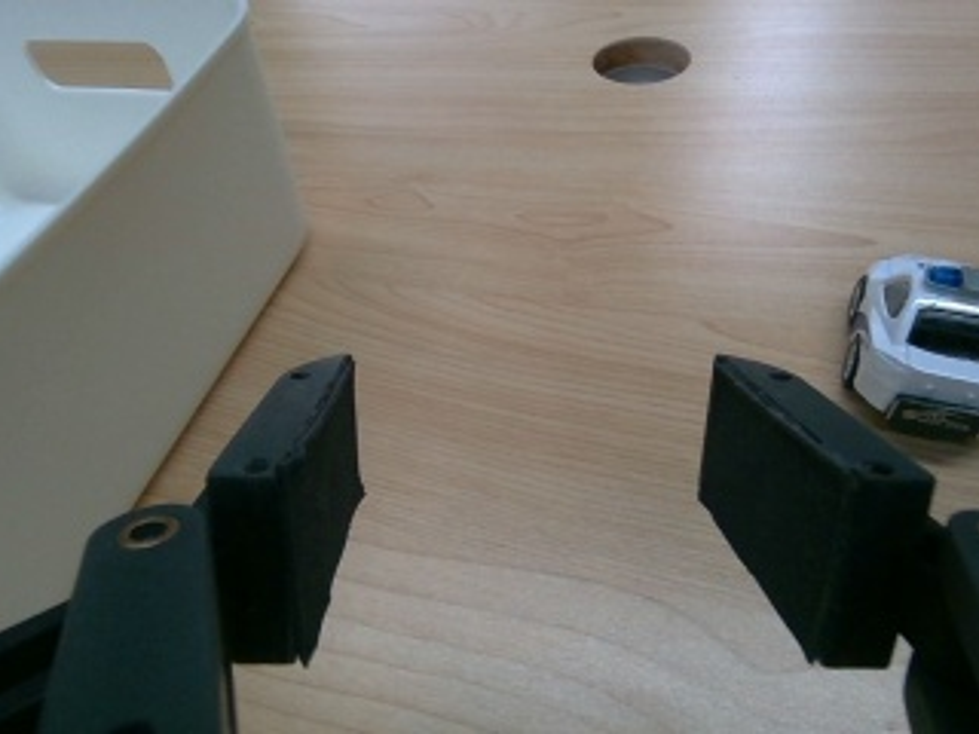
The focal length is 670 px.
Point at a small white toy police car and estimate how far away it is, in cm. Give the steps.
Pixel: (940, 359)
Endpoints: (934, 436), (951, 262)
Span in the image = √((951 − 934)² + (436 − 262)²) = 175 px
Actual span ≈ 4.7 cm
Depth = focal length × actual span / span in the image = 670 × 4.7 / 175 = 18.0 cm
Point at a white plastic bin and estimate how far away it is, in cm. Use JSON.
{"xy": [65, 221], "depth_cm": 15.2}
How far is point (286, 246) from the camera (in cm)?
26.1
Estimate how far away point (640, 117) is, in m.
0.311
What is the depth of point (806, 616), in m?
0.076
